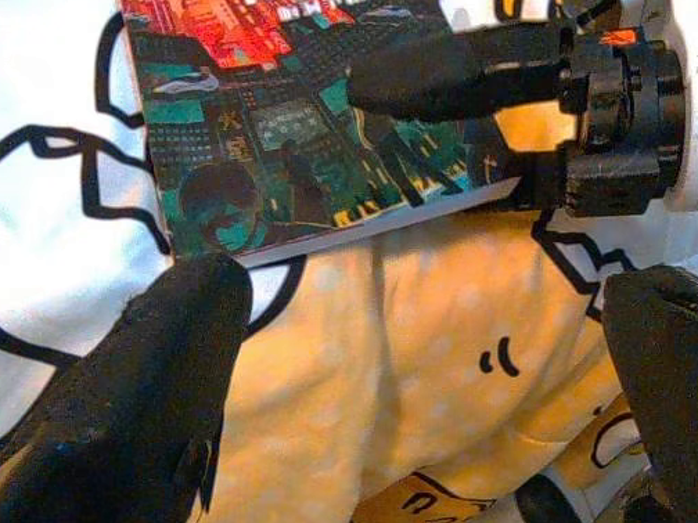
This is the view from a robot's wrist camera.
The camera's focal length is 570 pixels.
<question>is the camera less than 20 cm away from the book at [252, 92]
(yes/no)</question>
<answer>no</answer>
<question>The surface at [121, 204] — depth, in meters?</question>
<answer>0.219 m</answer>
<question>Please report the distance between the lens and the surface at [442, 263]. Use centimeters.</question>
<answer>25.3 cm</answer>
